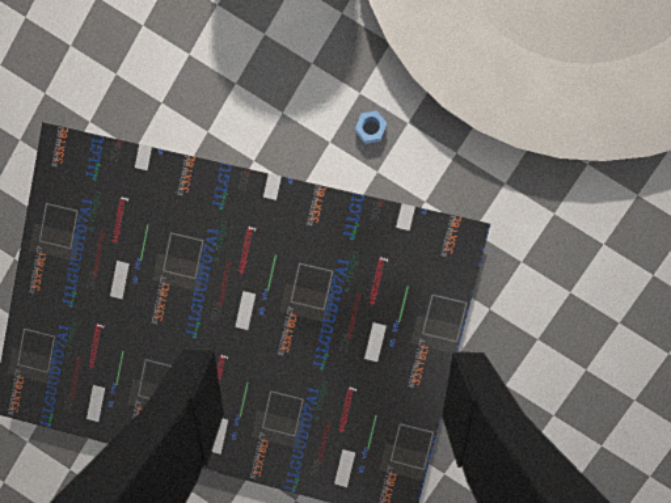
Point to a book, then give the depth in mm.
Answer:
(250, 286), 182 mm

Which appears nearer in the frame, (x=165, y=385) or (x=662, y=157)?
(x=165, y=385)

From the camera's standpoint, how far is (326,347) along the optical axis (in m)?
0.182

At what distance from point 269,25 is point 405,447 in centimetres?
21.1

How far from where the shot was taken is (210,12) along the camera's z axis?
189 millimetres

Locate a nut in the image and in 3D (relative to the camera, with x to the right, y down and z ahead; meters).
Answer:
[374,118], at (0.018, -0.062, 0.183)

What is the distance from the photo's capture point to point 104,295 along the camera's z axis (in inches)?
7.36

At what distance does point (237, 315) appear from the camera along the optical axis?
0.184 m

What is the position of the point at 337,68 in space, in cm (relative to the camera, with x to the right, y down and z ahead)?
(0.1, -8.8, 18.7)

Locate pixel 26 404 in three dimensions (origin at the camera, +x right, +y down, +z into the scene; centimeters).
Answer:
(-15.3, 7.6, 19.3)

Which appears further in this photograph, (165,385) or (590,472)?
(590,472)

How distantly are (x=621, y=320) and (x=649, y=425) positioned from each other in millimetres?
53

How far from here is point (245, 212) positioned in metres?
0.181

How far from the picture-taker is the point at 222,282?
0.183 m

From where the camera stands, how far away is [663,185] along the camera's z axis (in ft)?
0.594

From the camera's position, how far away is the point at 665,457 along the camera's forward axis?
188mm

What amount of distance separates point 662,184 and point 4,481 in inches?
14.43

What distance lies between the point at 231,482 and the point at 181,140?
177 millimetres

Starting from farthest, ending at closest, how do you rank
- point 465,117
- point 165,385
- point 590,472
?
point 590,472 > point 465,117 > point 165,385
